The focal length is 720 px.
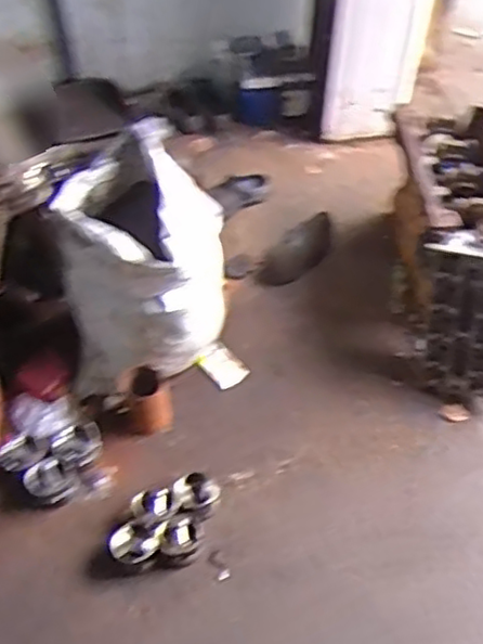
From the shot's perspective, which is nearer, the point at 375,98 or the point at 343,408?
the point at 343,408

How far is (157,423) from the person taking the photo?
5.654 ft

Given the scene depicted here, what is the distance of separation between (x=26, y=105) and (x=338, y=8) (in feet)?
3.493

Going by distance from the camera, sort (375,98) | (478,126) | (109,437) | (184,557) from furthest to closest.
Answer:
(375,98) > (478,126) > (109,437) > (184,557)

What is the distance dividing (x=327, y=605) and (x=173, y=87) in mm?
1704

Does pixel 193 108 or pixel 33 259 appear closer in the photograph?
pixel 33 259

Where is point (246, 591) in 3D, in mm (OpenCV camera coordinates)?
(10, 571, 1507)

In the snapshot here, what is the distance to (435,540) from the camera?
1.592m

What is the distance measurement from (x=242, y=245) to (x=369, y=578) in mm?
1148

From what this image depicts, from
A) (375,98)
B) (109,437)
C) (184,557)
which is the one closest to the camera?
(184,557)

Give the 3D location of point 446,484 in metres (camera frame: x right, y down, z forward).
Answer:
(0.492, 0.388, 1.684)

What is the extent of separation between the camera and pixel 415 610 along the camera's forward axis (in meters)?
1.480

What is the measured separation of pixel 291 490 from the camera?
1658 millimetres

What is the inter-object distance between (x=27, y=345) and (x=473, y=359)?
1.106 m

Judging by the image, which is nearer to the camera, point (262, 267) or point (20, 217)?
point (20, 217)

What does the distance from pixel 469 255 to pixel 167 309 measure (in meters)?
0.682

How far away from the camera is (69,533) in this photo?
1.589m

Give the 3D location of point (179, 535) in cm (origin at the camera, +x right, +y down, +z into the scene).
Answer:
(-13.1, 45.1, 152.0)

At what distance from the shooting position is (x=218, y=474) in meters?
1.674

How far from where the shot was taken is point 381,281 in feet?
6.669

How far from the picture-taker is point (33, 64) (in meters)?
2.486

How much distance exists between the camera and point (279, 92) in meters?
2.431

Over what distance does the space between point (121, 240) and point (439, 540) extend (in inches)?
37.72
